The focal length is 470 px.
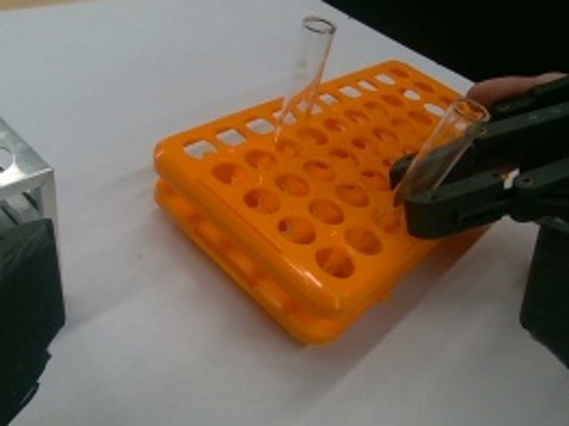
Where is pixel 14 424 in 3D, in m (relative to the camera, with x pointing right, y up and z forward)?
(-0.101, -0.079, 0.164)

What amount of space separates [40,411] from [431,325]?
195 mm

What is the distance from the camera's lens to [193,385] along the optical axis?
0.641ft

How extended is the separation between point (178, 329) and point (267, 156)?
99 mm

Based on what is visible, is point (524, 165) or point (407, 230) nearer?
point (407, 230)

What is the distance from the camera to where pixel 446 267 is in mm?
295

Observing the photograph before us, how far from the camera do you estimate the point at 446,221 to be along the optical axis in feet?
0.69

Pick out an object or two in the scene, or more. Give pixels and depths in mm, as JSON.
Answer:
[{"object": "rack", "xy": [293, 217], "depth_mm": 217}]

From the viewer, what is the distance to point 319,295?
19.0cm

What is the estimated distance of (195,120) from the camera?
34.1 cm

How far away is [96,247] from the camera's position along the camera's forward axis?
23.4 centimetres

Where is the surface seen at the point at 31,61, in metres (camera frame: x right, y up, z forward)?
(-0.191, 0.115, 0.341)

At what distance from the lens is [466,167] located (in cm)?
23.0

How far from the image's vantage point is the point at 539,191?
0.20 m

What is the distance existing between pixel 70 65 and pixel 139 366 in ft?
0.85

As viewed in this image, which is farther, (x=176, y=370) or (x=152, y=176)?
(x=152, y=176)

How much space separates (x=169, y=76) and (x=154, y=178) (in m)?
0.13

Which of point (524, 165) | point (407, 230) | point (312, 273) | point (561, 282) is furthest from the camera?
point (524, 165)
